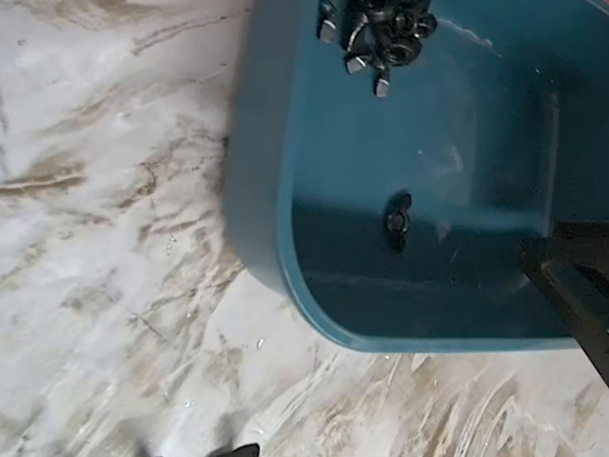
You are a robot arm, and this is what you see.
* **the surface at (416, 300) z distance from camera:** 29.1 cm
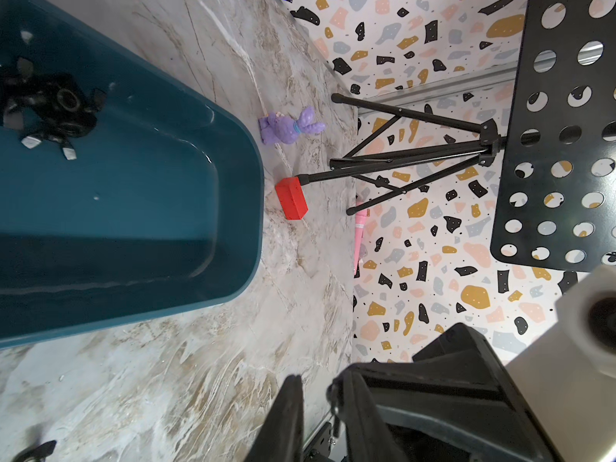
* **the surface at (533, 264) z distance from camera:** 39.5 cm
